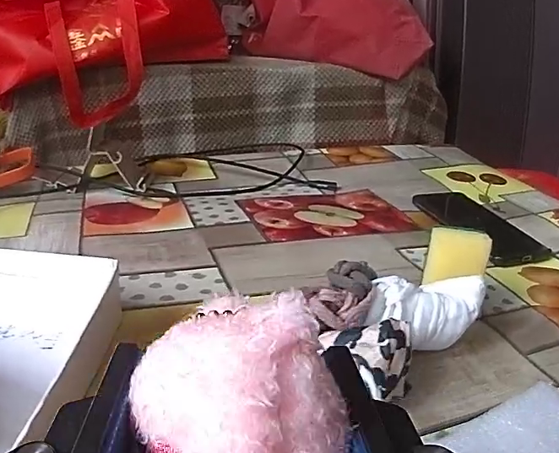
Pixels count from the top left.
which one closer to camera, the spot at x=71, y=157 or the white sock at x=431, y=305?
The white sock at x=431, y=305 is closer to the camera.
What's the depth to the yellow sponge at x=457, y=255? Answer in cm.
Its depth is about 32.8 cm.
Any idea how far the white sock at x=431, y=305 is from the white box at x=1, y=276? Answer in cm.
About 27.4 cm.
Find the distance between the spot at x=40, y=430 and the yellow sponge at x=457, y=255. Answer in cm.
My estimate is 26.6 cm.
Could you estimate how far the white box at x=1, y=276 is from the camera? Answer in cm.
It's 31.3 cm away.
